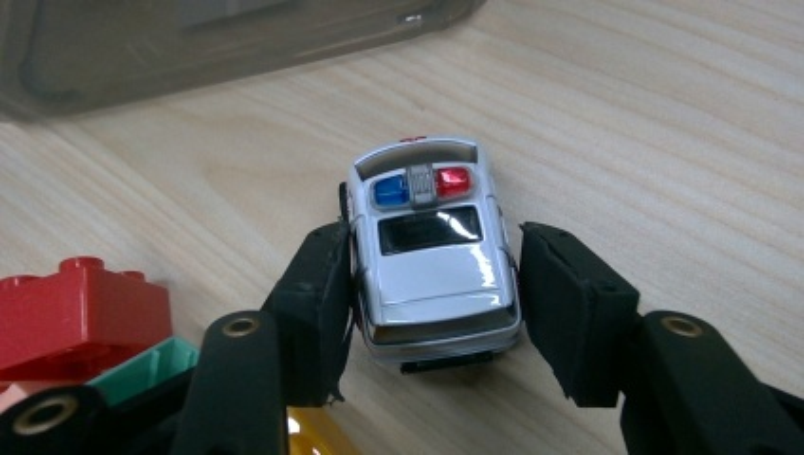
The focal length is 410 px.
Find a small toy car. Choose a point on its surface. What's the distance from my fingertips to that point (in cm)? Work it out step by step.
Where the fingertips would meet: pixel (434, 251), depth ≈ 11.2 cm
Small toy car: pixel (438, 315), depth ≈ 7.9 cm
Forward = object depth - fingertip depth = 7.9 - 11.2 = -3.3 cm
Right of the fingertips ≈ -0.2 cm
Down from the fingertips ≈ 1.0 cm
Distance = √(forward² + right² + down²) = √((-3.3)² + (-0.2)² + 1.0²) = 3.5 cm
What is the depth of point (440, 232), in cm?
8.6
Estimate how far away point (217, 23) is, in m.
0.160
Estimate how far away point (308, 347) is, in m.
0.071
